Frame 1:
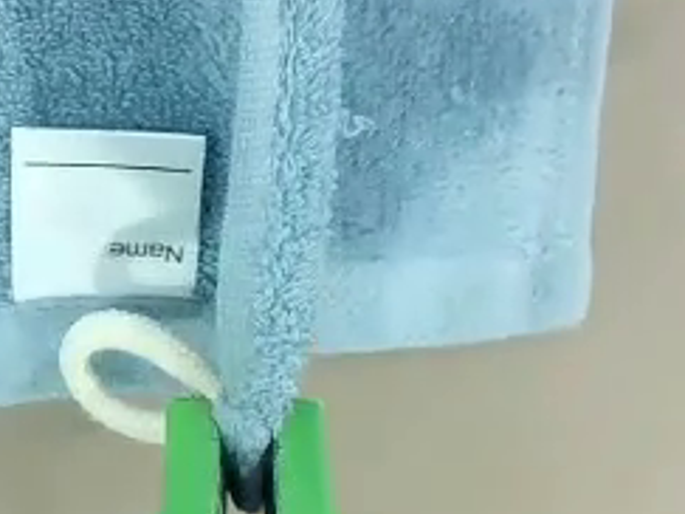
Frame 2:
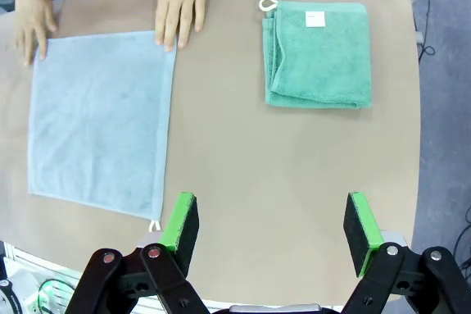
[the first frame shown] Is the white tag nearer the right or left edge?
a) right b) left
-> b
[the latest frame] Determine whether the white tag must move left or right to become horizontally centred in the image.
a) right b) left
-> b
